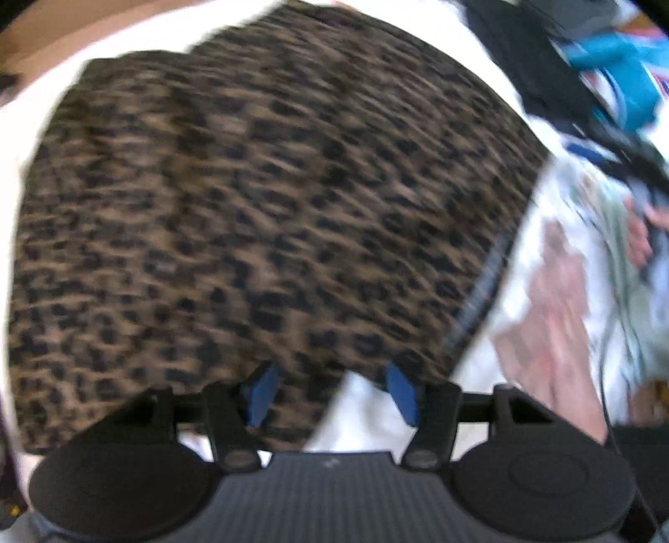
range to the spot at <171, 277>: 22 cm
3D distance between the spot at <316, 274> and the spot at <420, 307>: 9 cm
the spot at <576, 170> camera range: 34 cm
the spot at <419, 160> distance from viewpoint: 26 cm
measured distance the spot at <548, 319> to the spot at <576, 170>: 26 cm
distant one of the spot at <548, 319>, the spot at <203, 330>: the spot at <548, 319>
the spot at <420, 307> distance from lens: 25 cm
